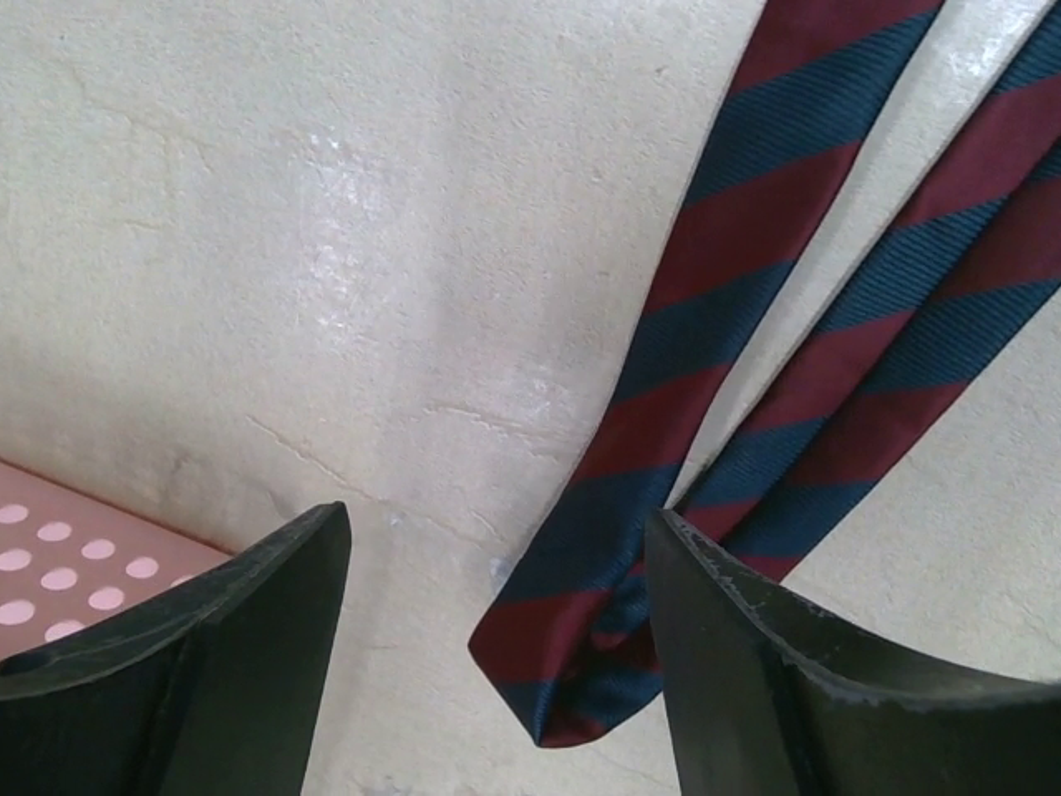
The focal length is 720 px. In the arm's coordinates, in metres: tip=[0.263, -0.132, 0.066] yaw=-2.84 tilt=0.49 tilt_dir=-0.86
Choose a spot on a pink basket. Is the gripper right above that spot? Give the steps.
Pink basket: pixel (15, 559)
Going straight down, the gripper lands at: (546, 412)
Offset right in the picture ≈ -0.146 m
Offset up in the picture ≈ -0.042 m
Picture right, in the arm's axes = (cos(yaw), sin(yaw)) = (cos(-2.84), sin(-2.84)) = (-0.955, -0.297)
Picture up, in the arm's axes = (-sin(yaw), cos(yaw)) = (0.297, -0.955)
Move = offset right × picture right + offset up × picture up = -0.146 × (-0.955, -0.297) + (-0.042) × (0.297, -0.955) = (0.127, 0.083) m
New position = tip + move = (0.263, -0.132) + (0.127, 0.083) = (0.390, -0.049) m
Length of the move = √(0.127² + 0.083²) = 0.152 m
Lined up (within 0.02 m)? 0.152 ≥ 0.02, so no
